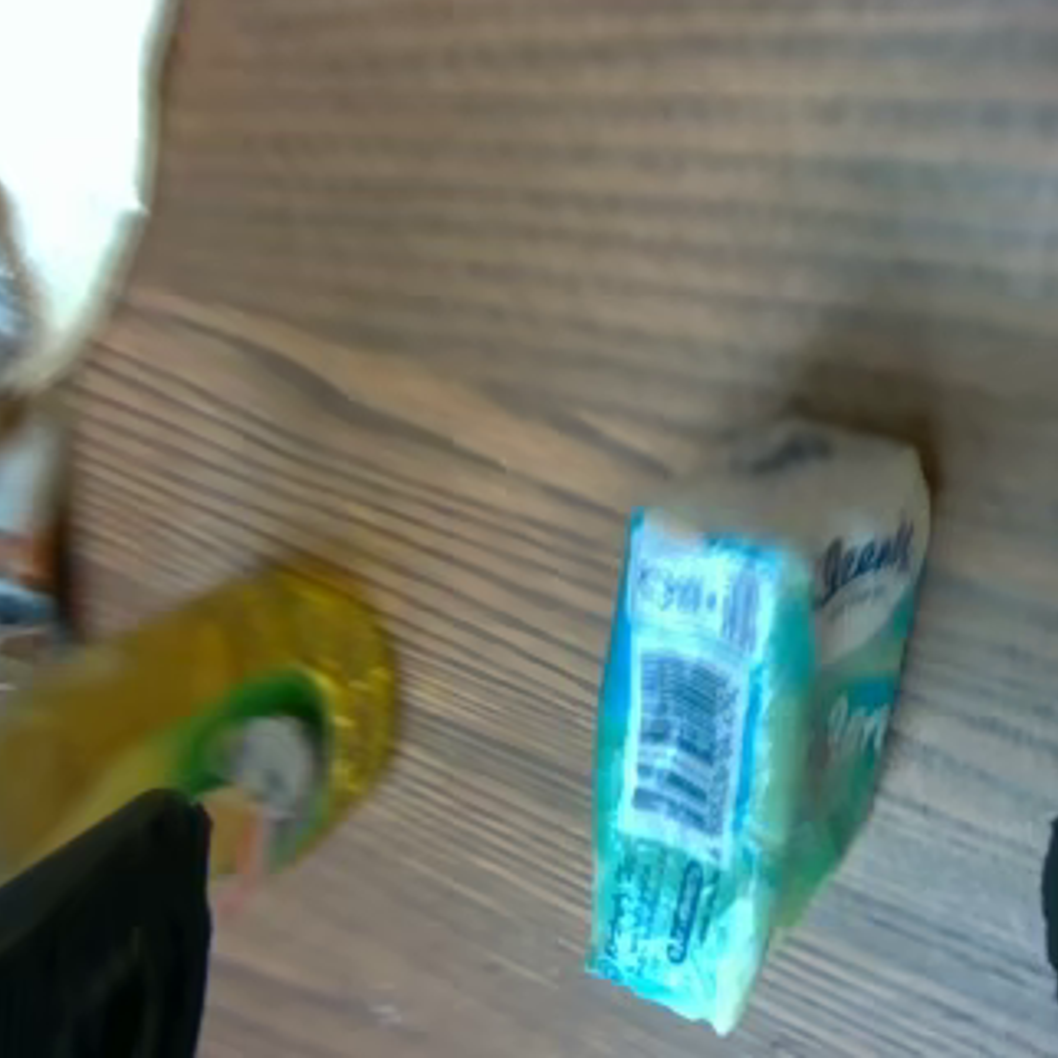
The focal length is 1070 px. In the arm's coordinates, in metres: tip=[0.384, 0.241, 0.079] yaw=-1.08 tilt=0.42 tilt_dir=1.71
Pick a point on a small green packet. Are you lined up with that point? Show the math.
Small green packet: at (777, 550)
Where the gripper would land: (769, 682)
Gap right in the image ≈ 0.000 m
Gap up in the image ≈ 0.016 m
Image right, in the arm's axes = (cos(yaw), sin(yaw)) = (cos(-1.08), sin(-1.08)) = (0.471, -0.882)
Image up, in the arm's axes = (-sin(yaw), cos(yaw)) = (0.882, 0.471)
Move = gap right * image right + gap up * image up = 0.000 * (0.471, -0.882) + 0.016 * (0.882, 0.471) = (0.014, 0.008) m
Goal = tip + move = (0.384, 0.241) + (0.014, 0.008) = (0.398, 0.249) m
Distance to move = sqrt(0.014^2 + 0.008^2) = 0.016 m
Lined up (within 0.02 m)? 0.016 < 0.02, so yes
